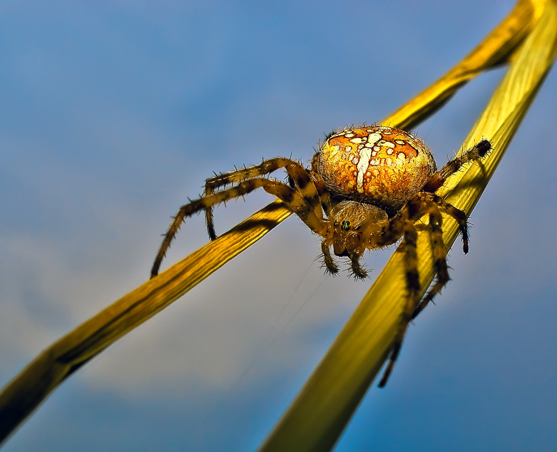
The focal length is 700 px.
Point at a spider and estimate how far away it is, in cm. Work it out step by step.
Pixel: (354, 203)
Endpoints: (181, 206), (465, 214)
Apparent size = √((465 - 181)² + (214 - 206)²) = 284 px
Physical size ≈ 2.4 cm
Distance from the camera = focal length · physical size / apparent size = 700 · 2.4 / 284 = 5.9 cm
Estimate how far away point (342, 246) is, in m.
0.060
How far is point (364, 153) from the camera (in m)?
0.059
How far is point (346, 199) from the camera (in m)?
0.064
